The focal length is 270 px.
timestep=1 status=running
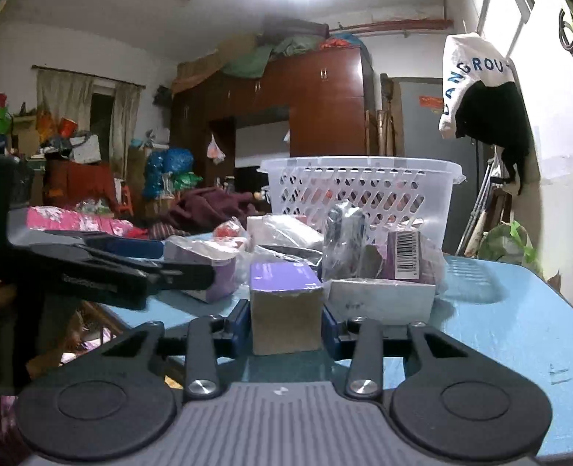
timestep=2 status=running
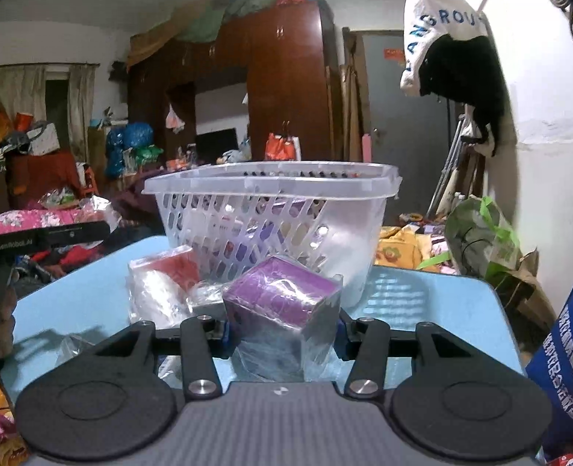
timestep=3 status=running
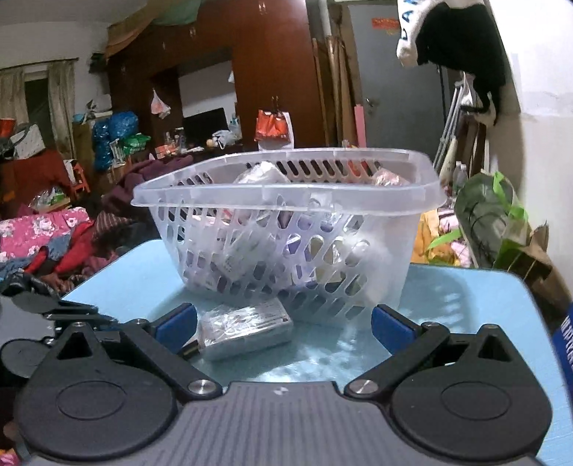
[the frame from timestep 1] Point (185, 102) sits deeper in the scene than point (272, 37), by sixty-nine centimetres.
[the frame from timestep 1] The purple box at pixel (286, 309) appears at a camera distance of twelve centimetres.
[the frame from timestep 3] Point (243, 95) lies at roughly two hundred thirty centimetres from the camera.
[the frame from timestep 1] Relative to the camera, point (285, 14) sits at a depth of two hundred sixty-five centimetres.
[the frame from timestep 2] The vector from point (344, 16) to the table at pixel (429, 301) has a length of three hundred seventeen centimetres.
